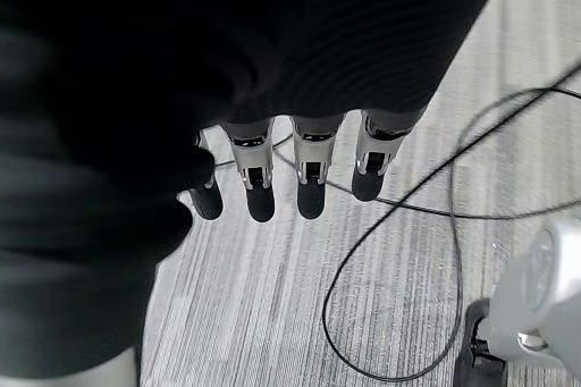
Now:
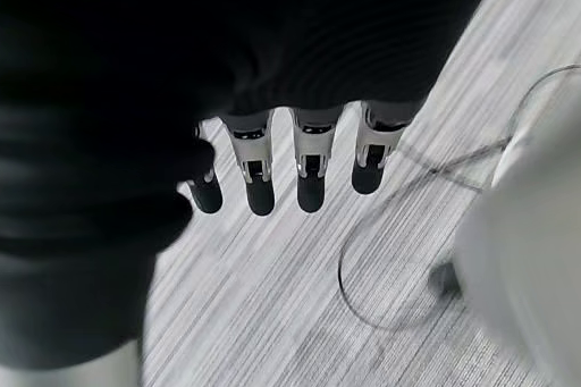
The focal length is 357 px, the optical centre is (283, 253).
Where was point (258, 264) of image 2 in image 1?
[304, 385]
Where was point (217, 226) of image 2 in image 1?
[233, 356]
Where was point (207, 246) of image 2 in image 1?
[230, 385]
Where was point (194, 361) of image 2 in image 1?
out of view
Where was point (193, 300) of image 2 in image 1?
out of view
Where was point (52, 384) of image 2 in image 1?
on the gripper
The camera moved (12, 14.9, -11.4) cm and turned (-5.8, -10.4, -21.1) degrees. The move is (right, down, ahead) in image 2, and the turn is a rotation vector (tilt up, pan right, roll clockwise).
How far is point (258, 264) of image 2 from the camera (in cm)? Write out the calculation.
Same point in image 1: (304, 385)
Lens distortion: small
Without the rotation = (304, 385) rotated by (5.8, 10.4, 21.1) degrees = (325, 358)
Parallax in y = 358 - 264 = 94 px
Pixels from centre = 358 - 253 = 105 px
Depth = (focal length * move down - pixels from centre * move ahead) / parallax = (357 * 14.9 - 105 * (-11.4)) / 94 = (5319.3 - (-1197)) / 94 = 6516.3 / 94 = 69.3 cm
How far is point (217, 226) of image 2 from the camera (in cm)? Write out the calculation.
Same point in image 1: (233, 356)
Lens distortion: small
Without the rotation = (233, 356) rotated by (5.8, 10.4, 21.1) degrees = (271, 305)
Parallax in y = 305 - 226 = 79 px
Pixels from centre = 305 - 253 = 52 px
Depth = (focal length * move down - pixels from centre * move ahead) / parallax = (357 * 14.9 - 52 * (-11.4)) / 79 = (5319.3 - (-592.8)) / 79 = 5912.1 / 79 = 74.8 cm
